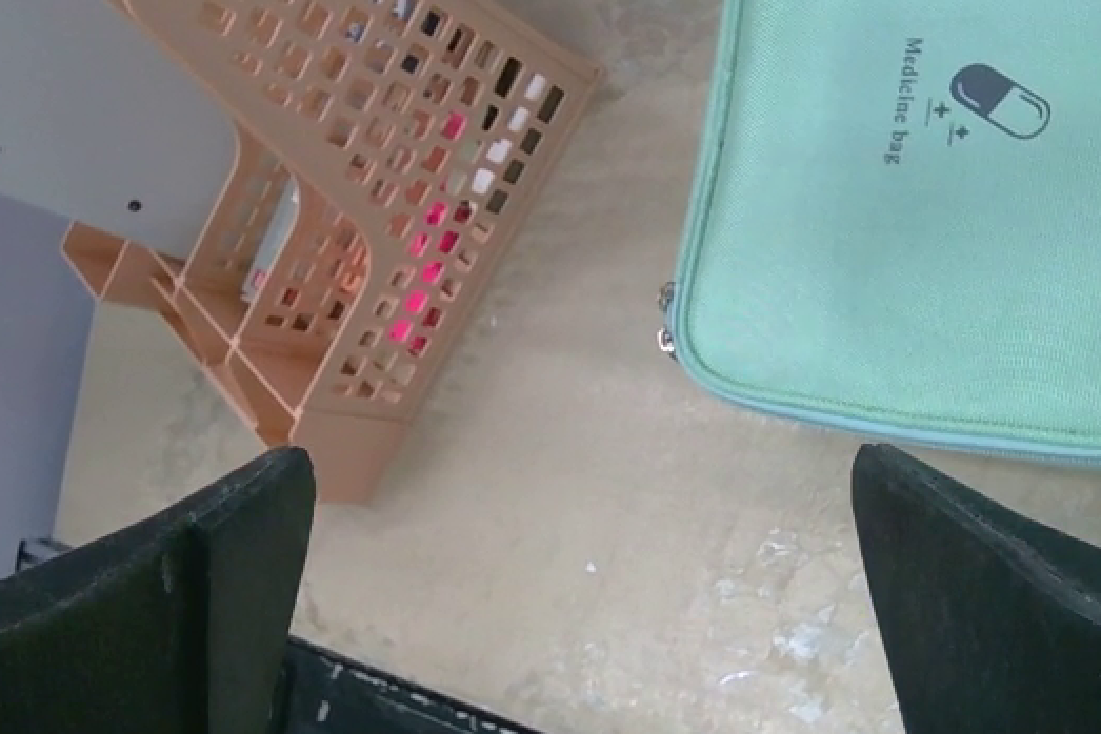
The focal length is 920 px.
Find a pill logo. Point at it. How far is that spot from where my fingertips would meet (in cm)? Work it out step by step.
Where the fingertips would meet: pixel (581, 458), depth ~ 15.0 cm
Pill logo: pixel (986, 91), depth ~ 34.1 cm
Forward = object depth - fingertip depth = 34.1 - 15.0 = 19.1 cm
Right of the fingertips ~ 14.9 cm
Down from the fingertips ~ -11.8 cm
Distance = sqrt(forward**2 + right**2 + down**2) = sqrt(19.1**2 + 14.9**2 + (-11.8)**2) = 26.9 cm
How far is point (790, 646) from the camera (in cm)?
44.4
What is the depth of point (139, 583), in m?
0.092
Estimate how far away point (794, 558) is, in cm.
44.9
